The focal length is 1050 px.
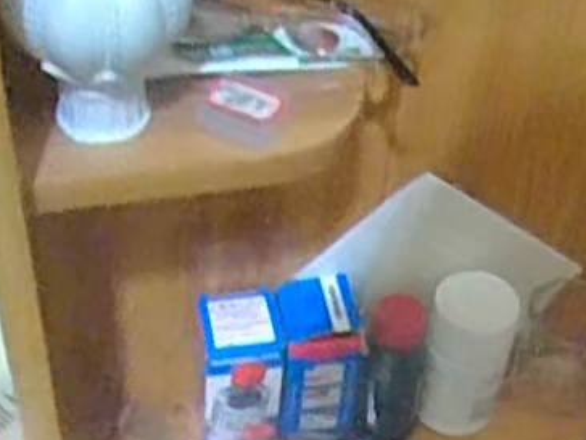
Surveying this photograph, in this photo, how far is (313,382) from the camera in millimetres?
576

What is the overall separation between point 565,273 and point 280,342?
0.188 meters

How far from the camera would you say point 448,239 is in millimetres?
584

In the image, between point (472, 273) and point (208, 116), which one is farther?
point (472, 273)

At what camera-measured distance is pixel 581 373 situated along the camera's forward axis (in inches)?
25.82

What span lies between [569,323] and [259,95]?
33.3 centimetres

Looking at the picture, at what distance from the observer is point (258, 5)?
0.436m

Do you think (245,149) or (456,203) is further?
(456,203)

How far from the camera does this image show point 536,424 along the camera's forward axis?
0.655 meters

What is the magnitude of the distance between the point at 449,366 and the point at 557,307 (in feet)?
0.314

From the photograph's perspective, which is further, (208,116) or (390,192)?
(390,192)

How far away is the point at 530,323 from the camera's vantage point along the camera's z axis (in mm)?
648

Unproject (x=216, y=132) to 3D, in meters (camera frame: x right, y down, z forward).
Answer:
(-0.028, -0.032, 0.390)

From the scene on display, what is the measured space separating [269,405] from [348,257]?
9.3cm

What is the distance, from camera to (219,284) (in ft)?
1.920

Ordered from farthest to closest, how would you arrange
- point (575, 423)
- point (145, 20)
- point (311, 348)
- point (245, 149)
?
point (575, 423), point (311, 348), point (245, 149), point (145, 20)

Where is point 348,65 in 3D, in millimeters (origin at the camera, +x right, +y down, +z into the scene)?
(22, -62, 420)

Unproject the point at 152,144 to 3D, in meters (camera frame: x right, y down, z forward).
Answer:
(-0.052, -0.028, 0.389)

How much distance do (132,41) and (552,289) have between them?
1.220 ft

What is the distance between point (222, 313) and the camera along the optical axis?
0.560 metres

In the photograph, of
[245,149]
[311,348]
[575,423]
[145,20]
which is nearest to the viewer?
[145,20]

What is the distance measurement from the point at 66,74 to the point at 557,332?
0.398 m

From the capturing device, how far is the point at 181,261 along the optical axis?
0.576m
